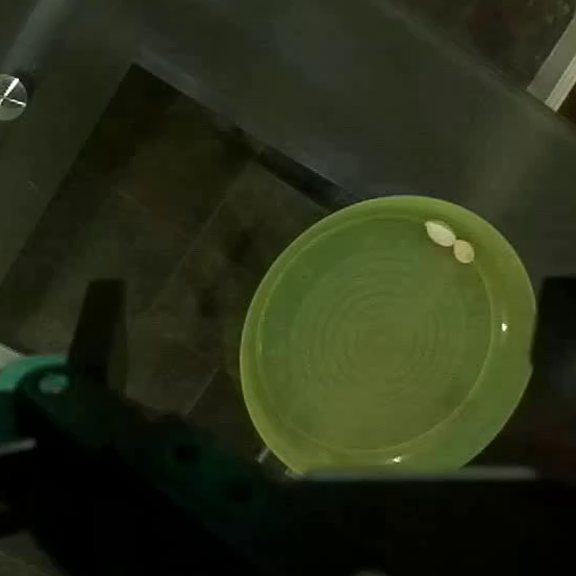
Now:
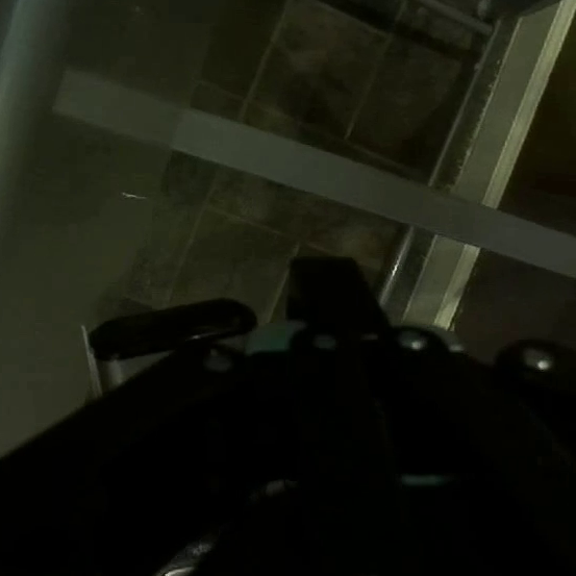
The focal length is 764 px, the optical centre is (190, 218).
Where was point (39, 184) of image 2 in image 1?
out of view
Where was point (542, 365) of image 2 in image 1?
on the gripper
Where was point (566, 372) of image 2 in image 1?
on the gripper
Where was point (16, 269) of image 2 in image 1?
out of view
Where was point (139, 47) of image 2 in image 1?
out of view
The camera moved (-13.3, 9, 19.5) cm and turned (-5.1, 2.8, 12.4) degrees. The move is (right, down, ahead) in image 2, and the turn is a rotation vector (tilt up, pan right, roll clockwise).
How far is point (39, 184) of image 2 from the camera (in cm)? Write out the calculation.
In image 1: out of view, so can't triangulate
Depth by eye: about 24.2 cm
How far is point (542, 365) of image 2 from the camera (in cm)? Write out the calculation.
In image 1: it moves with the camera, so can't triangulate
Depth by eye: about 11.8 cm
